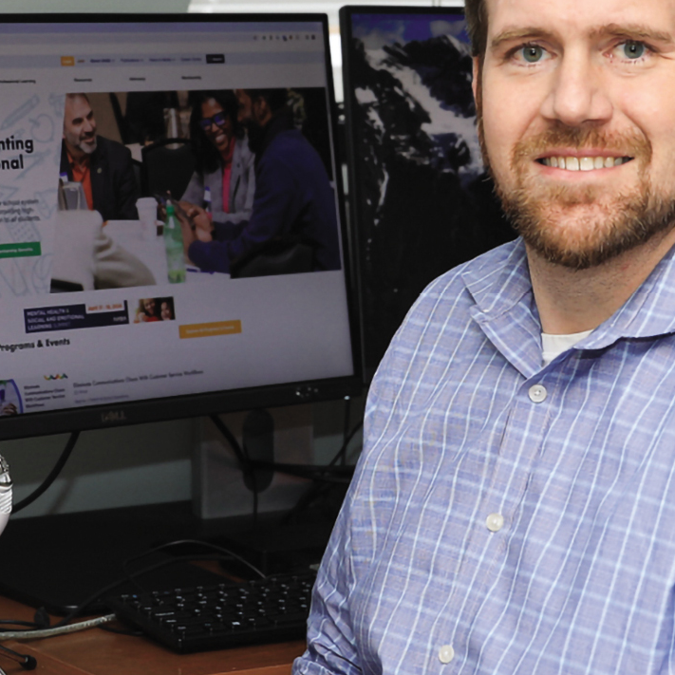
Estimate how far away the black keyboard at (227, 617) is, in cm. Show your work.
Opposite edges: (113, 606), (314, 583)
True span ≈ 21.1 cm
Span in the image = √((314 - 113)² + (606 - 583)²) = 202 px
Focal length ≈ 1370 px
Depth = focal length · true span / span in the image = 1370 · 21.1 / 202 = 143.1 cm
